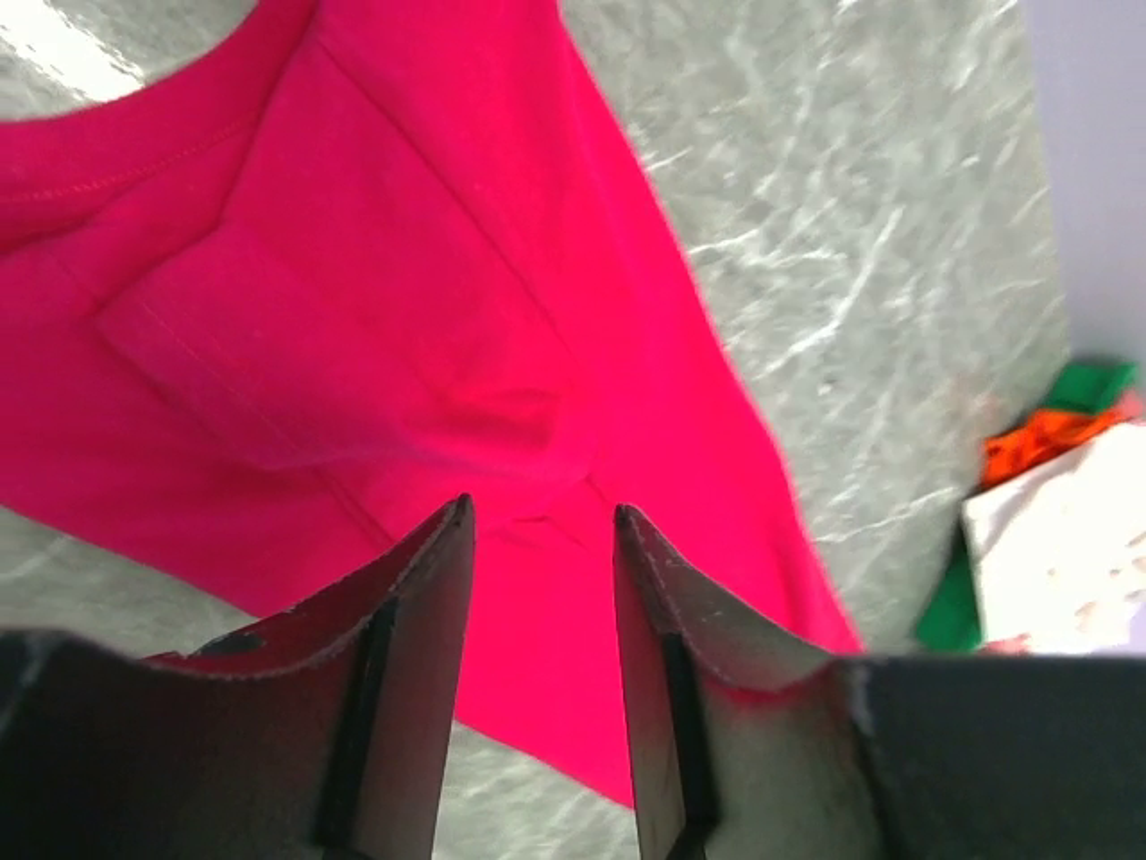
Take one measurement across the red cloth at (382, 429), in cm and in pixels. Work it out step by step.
Real size ≈ 25.7 cm
Edge pixels: (125, 554), (689, 281)
Size in pixels = √((689 − 125)² + (554 − 281)²) = 627 px
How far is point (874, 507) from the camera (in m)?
0.575
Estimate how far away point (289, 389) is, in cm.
24.3
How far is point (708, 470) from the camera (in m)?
0.408
